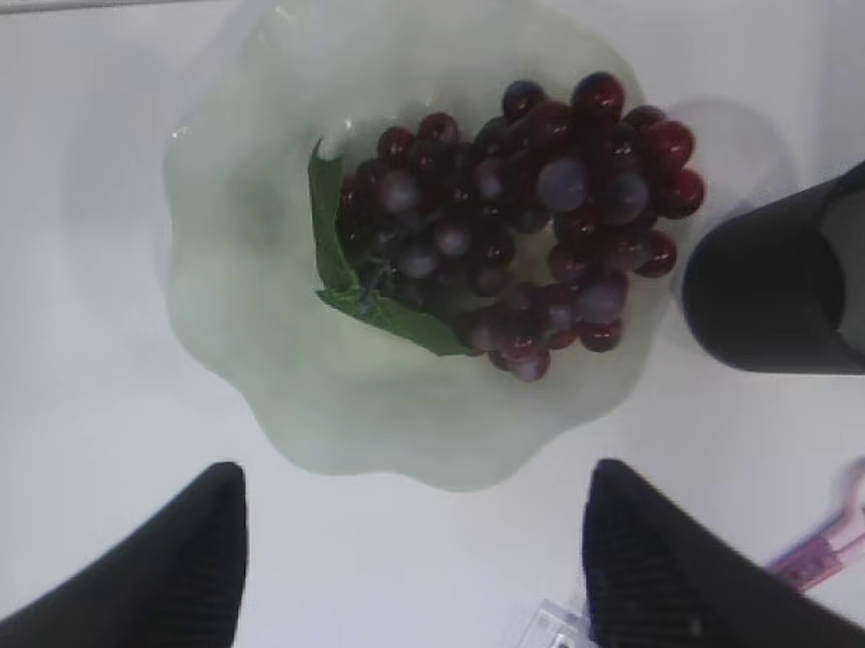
If you had to point to where the pale green plate at pixel [275, 289] is, would you point right or left of centre?

Left

If the robot exchanged the positions of the pink-and-purple handle at pixel [822, 549] and the green leaf at pixel [361, 282], would the pink-and-purple handle at pixel [822, 549] appear on the right or left of the green leaf at pixel [361, 282]?

Left

